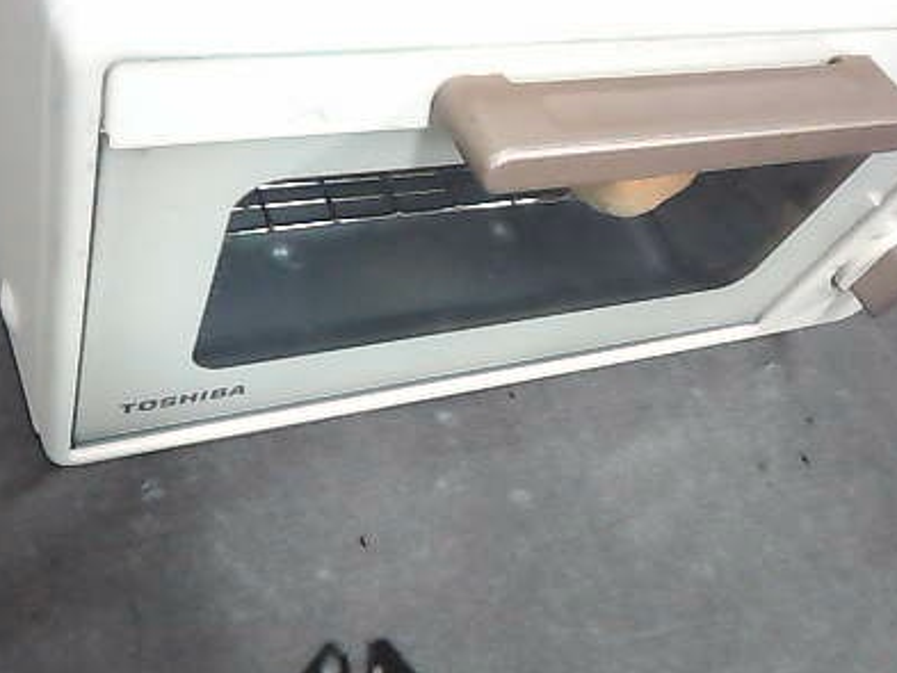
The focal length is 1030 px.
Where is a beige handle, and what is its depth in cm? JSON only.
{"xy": [528, 138], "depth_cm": 22.3}
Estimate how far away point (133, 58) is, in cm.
19.9
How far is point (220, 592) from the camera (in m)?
0.360
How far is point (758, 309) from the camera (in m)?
0.439
